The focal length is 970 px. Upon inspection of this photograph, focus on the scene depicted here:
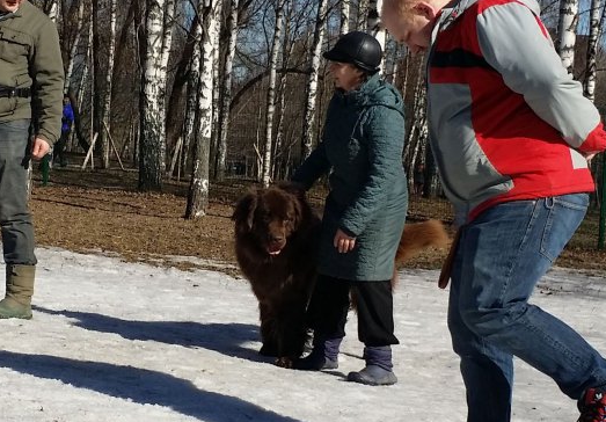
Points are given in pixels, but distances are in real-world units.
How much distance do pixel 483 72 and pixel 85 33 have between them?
111 feet

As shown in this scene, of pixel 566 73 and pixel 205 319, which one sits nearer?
pixel 566 73

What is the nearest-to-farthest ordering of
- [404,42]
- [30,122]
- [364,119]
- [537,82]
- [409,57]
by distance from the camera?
[537,82], [404,42], [364,119], [30,122], [409,57]

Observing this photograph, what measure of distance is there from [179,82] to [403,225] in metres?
22.6

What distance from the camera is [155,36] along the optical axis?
17.5 meters

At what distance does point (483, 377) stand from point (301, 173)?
2228mm

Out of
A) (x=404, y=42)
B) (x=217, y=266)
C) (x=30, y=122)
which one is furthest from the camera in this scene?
(x=217, y=266)

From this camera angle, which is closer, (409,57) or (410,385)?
(410,385)

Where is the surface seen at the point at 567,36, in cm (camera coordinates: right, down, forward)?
(330, -218, 1198)

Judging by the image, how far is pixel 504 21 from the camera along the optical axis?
3.10 meters

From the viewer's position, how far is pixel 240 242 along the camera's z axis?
5.45 meters

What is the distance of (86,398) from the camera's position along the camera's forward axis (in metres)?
4.26

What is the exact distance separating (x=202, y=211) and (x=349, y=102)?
8924 millimetres

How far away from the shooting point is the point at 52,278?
7.79 metres

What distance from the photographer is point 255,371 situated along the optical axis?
5230 millimetres

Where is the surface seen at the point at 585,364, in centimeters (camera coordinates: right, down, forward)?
(96, 52, 327)

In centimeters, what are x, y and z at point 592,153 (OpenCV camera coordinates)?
(99, -20, 326)

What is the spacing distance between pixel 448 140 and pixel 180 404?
1.85 meters

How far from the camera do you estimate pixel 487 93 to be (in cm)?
321

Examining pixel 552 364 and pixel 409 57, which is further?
pixel 409 57

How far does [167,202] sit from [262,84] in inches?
1026

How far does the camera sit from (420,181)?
29689mm

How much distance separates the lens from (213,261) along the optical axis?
32.1 feet
